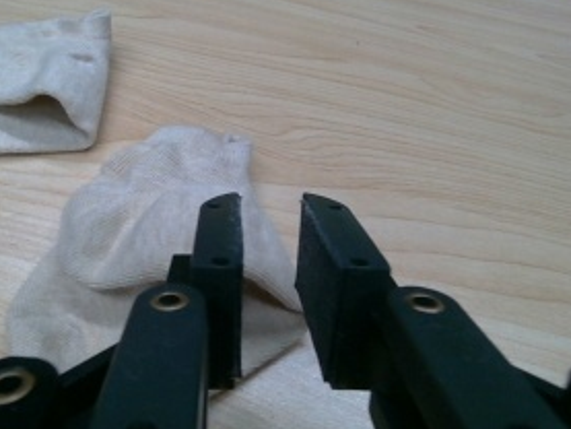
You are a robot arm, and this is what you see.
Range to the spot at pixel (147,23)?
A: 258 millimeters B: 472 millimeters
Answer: A: 258 millimeters
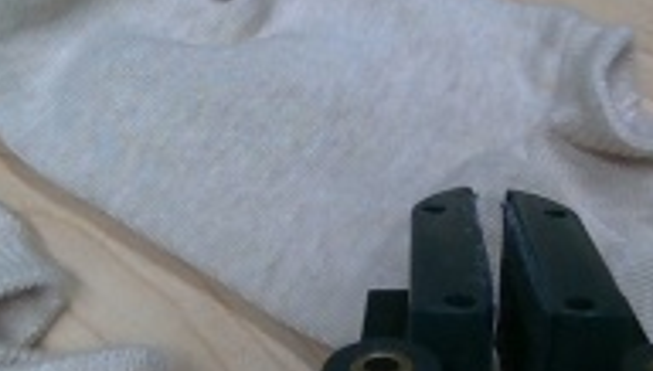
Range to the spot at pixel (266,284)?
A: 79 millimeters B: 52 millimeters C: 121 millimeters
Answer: C: 121 millimeters
